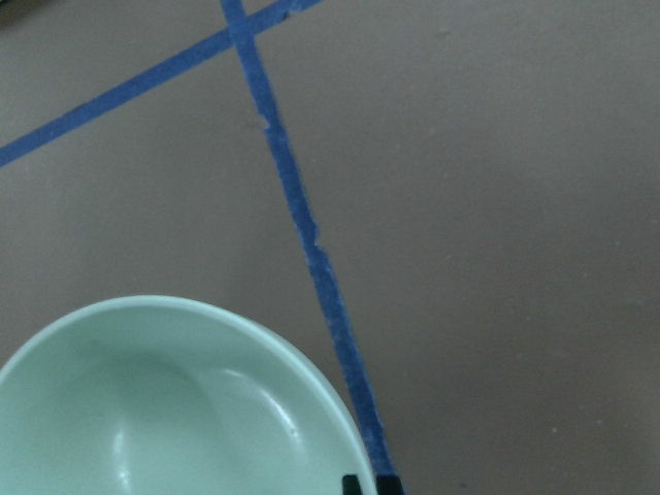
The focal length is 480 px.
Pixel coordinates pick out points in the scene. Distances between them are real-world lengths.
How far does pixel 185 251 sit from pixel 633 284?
0.183 m

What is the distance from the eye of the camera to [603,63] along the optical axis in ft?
0.574

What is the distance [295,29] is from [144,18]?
8.0 centimetres

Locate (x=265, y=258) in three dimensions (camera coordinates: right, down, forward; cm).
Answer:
(-2.9, 0.5, 21.0)

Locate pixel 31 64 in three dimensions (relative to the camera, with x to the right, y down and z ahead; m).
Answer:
(-0.158, -0.096, 0.250)

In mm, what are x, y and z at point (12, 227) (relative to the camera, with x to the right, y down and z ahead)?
(-168, -10, 250)

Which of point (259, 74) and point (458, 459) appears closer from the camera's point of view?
point (458, 459)

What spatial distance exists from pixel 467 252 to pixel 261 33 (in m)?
0.132

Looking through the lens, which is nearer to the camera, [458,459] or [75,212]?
[458,459]

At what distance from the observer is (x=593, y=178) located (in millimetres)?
175

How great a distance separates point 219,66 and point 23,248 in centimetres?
14.0

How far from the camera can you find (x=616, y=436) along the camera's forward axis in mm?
170

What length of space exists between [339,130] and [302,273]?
0.207 feet

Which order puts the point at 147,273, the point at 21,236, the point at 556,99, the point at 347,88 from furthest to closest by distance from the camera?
the point at 21,236
the point at 147,273
the point at 347,88
the point at 556,99

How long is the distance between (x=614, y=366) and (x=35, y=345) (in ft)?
0.687

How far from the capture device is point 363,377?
0.643 ft

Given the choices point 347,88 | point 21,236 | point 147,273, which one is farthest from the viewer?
point 21,236

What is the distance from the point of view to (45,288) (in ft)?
0.797

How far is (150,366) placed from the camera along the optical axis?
0.187 m

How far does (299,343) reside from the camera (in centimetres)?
20.4

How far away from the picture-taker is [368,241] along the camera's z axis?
7.77 inches

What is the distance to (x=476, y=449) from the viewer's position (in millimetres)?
183
